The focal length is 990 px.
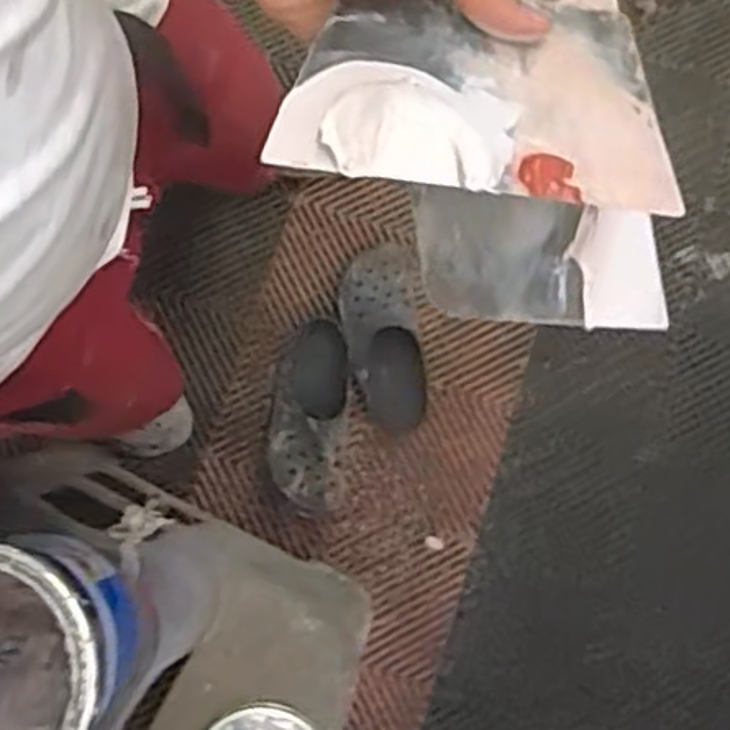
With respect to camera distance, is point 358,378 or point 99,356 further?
point 358,378

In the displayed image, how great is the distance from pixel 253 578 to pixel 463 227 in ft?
2.658

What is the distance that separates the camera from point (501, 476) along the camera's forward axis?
1.461 m

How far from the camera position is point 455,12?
0.385 metres

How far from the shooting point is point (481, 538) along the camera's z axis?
1.455m

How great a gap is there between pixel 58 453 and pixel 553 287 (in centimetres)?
101.1

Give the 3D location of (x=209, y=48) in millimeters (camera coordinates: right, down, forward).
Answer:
(-115, -234, 713)

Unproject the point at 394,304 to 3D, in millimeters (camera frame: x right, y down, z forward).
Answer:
(42, -87, 1399)

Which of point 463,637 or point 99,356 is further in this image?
point 463,637

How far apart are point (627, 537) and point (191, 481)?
0.646 meters

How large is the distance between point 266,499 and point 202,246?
1.277 feet

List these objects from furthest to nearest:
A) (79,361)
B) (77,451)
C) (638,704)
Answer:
1. (638,704)
2. (77,451)
3. (79,361)

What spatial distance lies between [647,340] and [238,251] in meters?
0.630

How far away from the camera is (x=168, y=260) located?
1473 mm

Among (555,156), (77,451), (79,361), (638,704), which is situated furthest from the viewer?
(638,704)

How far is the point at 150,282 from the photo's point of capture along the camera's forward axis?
1459 mm

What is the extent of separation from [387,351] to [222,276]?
0.904 ft

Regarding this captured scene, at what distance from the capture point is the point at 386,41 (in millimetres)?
376

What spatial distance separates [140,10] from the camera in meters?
0.558

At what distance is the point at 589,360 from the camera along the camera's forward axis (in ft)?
4.855

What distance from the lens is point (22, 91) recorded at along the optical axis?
362 mm

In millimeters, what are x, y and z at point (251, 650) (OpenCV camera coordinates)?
(-125, 312, 1110)

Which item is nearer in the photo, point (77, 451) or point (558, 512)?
point (77, 451)
